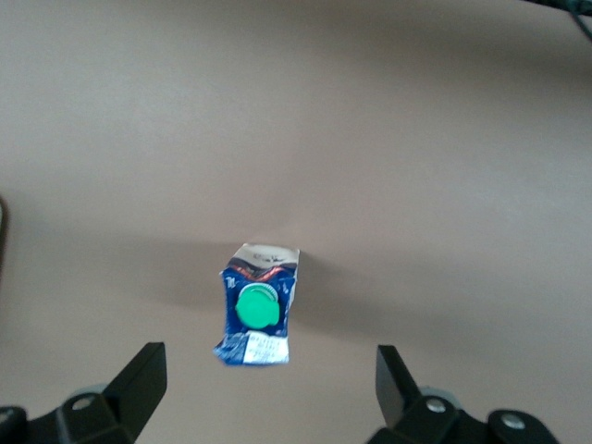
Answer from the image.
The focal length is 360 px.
Edge to edge, how wide is the green cap?
Answer:
Around 37 millimetres
